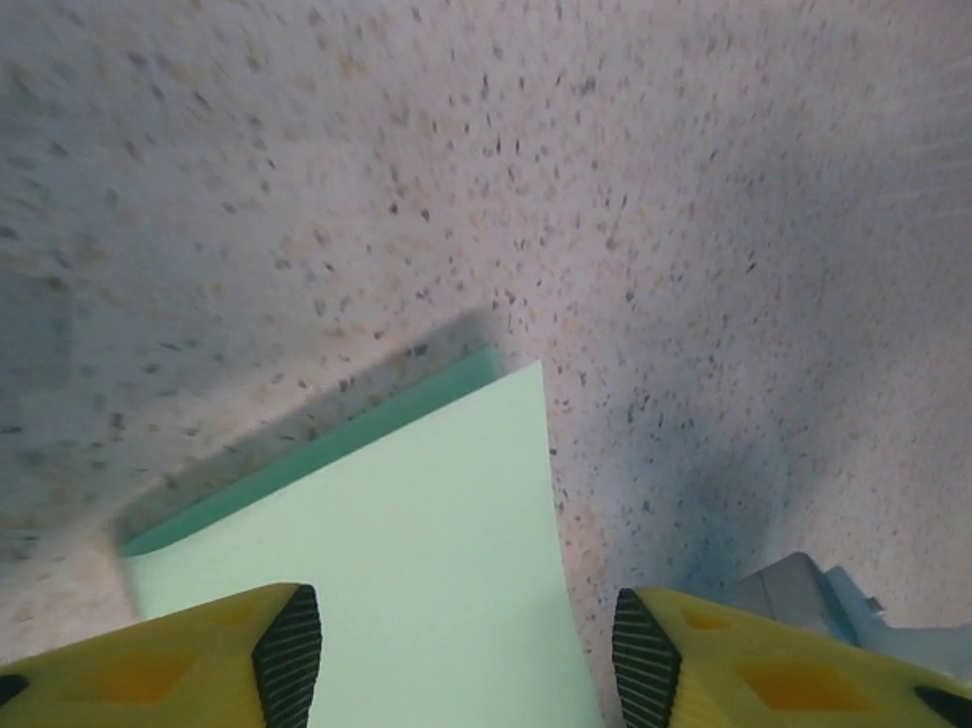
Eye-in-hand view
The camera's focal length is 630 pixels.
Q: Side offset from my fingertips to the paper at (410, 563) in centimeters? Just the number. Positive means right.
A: -1.3
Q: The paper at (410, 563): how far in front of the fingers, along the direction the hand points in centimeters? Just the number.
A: 4.5
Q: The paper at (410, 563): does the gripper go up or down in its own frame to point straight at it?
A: down
